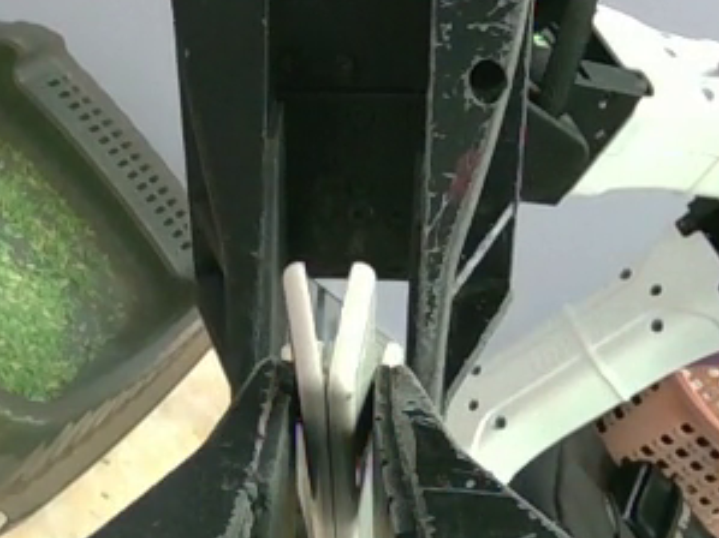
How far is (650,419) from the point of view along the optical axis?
0.987m

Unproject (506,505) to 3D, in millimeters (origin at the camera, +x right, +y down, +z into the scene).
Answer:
(14, 22, 97)

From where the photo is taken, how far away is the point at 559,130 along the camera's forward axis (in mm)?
345

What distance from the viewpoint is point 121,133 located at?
0.722 metres

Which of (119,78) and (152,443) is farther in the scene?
(119,78)

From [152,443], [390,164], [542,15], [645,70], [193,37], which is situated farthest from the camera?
[152,443]

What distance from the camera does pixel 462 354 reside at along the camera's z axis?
241mm

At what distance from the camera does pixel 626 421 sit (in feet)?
3.252

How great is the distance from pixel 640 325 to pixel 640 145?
0.178 metres

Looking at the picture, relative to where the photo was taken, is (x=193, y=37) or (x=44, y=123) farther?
(x=44, y=123)

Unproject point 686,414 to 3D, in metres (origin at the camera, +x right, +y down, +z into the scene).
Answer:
(0.306, 0.136, 0.982)

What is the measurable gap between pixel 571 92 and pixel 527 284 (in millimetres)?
612

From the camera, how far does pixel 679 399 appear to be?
977 mm

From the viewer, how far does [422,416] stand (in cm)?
12.7

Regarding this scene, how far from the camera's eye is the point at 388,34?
0.231 meters

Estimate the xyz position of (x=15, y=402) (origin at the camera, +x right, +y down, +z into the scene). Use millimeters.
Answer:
(-152, 59, 456)

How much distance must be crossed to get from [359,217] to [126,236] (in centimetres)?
48.6

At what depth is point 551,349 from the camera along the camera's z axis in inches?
22.77

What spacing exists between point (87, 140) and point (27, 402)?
0.283 meters

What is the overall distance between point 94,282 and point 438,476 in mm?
641

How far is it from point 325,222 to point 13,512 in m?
0.305

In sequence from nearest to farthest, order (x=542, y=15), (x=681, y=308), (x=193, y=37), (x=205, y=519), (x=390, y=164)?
(x=205, y=519) → (x=193, y=37) → (x=390, y=164) → (x=542, y=15) → (x=681, y=308)
